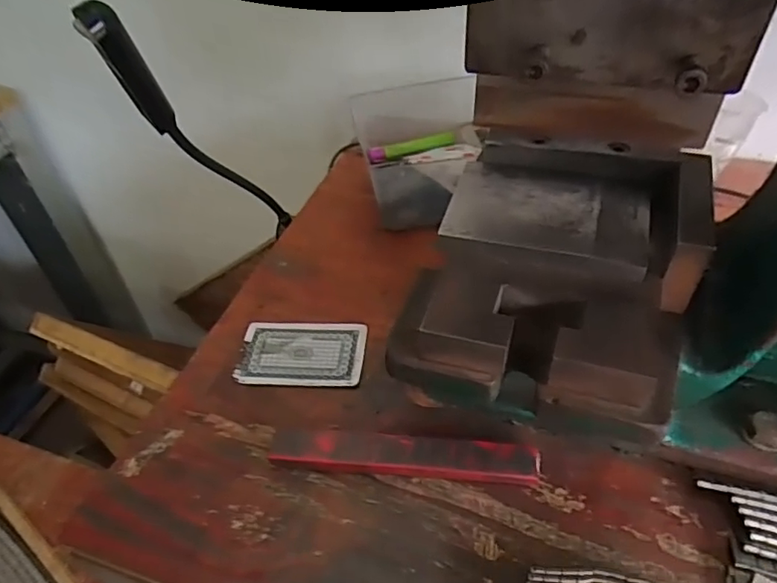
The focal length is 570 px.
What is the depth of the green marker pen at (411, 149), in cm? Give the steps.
Edges: (366, 157), (456, 138)
Physical size parallel to the image plane ≈ 8.3 cm
Apparent size = √((456 - 366)² + (157 - 138)²) = 92 px
Depth = focal length · physical size / apparent size = 570 · 8.3 / 92 = 51.4 cm
